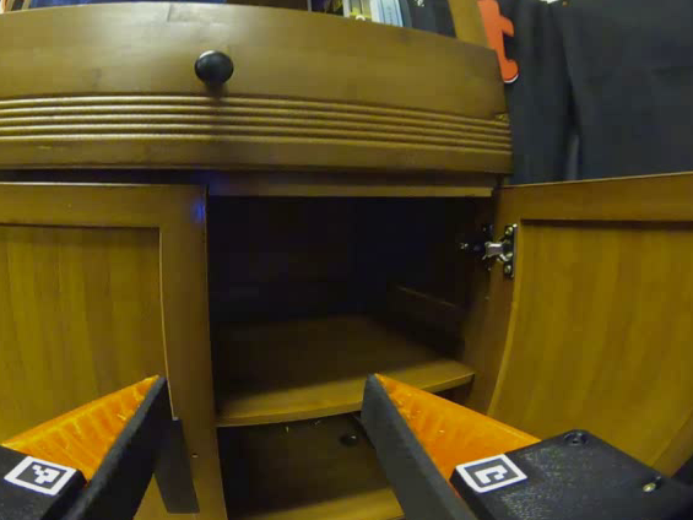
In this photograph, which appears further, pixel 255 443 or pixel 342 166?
pixel 255 443

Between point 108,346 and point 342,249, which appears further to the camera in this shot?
point 342,249

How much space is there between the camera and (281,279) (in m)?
0.60

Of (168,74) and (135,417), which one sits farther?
(168,74)

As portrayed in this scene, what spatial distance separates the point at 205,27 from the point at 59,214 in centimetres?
18.7

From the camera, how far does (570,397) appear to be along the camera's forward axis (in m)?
0.27

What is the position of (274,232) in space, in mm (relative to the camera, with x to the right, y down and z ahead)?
(-109, -46, 581)

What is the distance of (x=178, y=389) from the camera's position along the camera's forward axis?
27.0 cm

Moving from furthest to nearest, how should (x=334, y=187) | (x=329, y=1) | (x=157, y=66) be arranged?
(x=329, y=1)
(x=334, y=187)
(x=157, y=66)

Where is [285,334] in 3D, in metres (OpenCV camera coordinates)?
(-0.079, 0.115, 0.516)

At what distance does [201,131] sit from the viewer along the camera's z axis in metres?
0.23

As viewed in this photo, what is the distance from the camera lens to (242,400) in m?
0.32

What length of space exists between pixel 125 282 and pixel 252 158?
133 millimetres

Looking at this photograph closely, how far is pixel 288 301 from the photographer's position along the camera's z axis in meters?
0.61

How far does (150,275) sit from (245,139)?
0.13 m

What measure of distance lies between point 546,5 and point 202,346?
55.26 inches

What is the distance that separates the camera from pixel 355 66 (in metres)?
0.27

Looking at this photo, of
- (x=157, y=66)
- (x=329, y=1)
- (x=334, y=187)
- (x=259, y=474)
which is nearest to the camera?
(x=157, y=66)

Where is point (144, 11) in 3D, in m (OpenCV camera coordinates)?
(-0.141, -0.203, 0.201)

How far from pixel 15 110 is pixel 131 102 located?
0.293 ft

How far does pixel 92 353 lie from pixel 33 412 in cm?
9.8

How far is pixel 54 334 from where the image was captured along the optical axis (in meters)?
0.23

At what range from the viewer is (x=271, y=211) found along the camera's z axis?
57.3 cm
